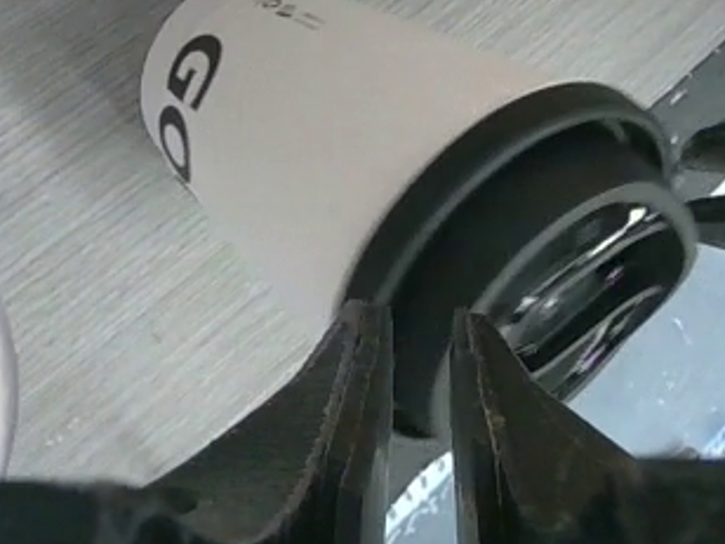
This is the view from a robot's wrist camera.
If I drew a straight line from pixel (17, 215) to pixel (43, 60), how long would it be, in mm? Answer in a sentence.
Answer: The estimated distance from pixel (43, 60) to pixel (17, 215) is 42mm.
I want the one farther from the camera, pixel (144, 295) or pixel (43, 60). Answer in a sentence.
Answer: Between pixel (144, 295) and pixel (43, 60), the one lying at greater depth is pixel (144, 295).
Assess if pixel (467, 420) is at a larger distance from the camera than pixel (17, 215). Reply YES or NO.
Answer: NO
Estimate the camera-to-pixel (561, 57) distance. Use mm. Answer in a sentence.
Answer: Pixel (561, 57) is at a depth of 363mm.
